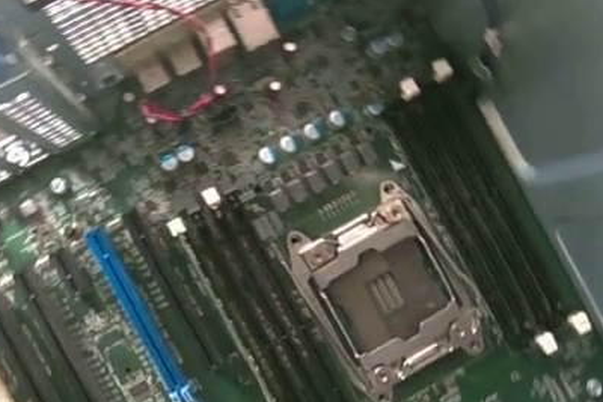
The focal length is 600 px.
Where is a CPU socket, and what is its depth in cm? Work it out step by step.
Pixel: (391, 294)
Edges: (350, 222), (430, 363)
Apparent size = √((430 - 350)² + (363 - 222)²) = 162 px
Real size ≈ 8.4 cm
Depth = focal length × real size / apparent size = 600 × 8.4 / 162 = 31.1 cm
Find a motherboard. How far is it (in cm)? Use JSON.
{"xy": [306, 262], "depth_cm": 30.6}
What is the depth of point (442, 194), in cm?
31.2
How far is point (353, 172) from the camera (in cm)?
30.8
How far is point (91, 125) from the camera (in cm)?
29.0
